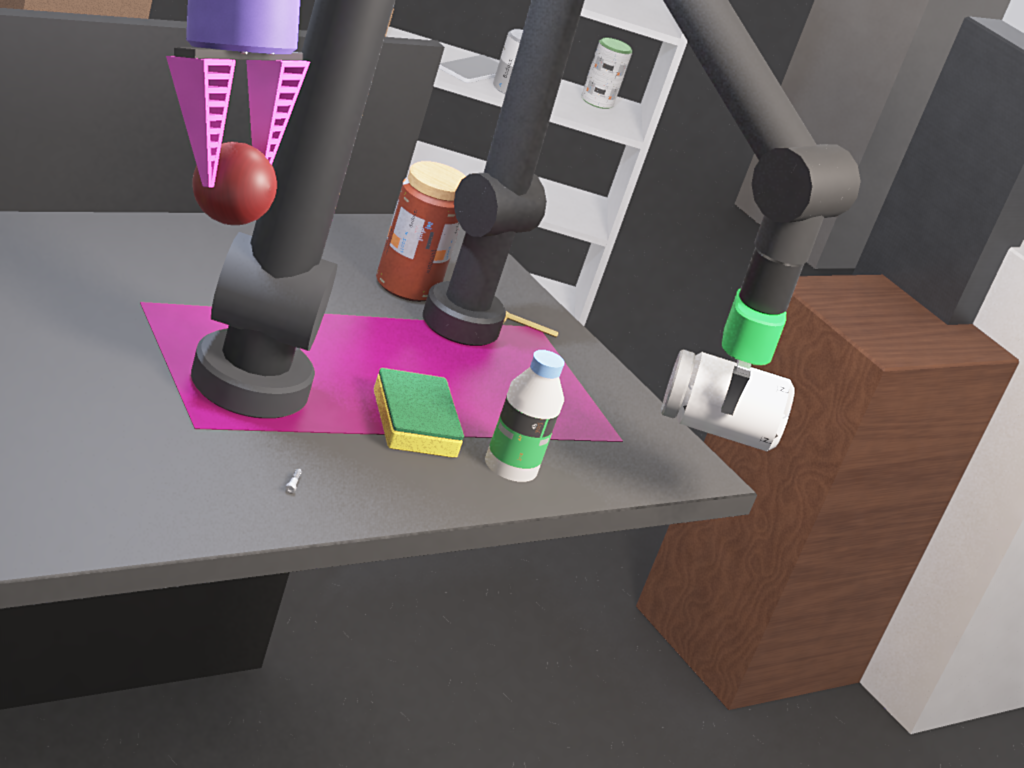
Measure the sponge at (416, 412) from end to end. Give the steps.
True span: about 7.9 cm
Edge pixels: (378, 407), (458, 418)
Apparent span = sqrt((458 - 378)^2 + (418 - 407)^2) = 81 px
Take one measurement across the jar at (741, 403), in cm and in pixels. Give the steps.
True span: about 11.5 cm
Edge pixels: (669, 381), (786, 418)
Apparent span = sqrt((786 - 669)^2 + (418 - 381)^2) = 123 px
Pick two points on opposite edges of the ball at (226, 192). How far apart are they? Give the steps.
True span: about 5.5 cm
Edge pixels: (204, 212), (266, 158)
Apparent span = sqrt((266 - 204)^2 + (212 - 158)^2) = 82 px
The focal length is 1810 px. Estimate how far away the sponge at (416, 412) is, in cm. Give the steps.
Distance = focal length * true span / apparent span = 1810 * 7.9 / 81 = 176.5 cm
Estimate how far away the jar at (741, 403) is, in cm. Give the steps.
Distance = focal length * true span / apparent span = 1810 * 11.5 / 123 = 169.2 cm
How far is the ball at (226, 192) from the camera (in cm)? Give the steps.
Distance = focal length * true span / apparent span = 1810 * 5.5 / 82 = 121.4 cm
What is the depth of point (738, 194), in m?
5.114
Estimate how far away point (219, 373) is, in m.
1.701
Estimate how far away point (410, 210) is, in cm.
197.2
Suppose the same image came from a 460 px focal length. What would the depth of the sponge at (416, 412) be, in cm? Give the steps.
Distance = focal length * true span / apparent span = 460 * 7.9 / 81 = 44.9 cm
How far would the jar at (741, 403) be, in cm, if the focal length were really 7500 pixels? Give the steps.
Distance = focal length * true span / apparent span = 7500 * 11.5 / 123 = 701.2 cm
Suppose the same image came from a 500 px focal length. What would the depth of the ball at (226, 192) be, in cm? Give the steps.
Distance = focal length * true span / apparent span = 500 * 5.5 / 82 = 33.5 cm
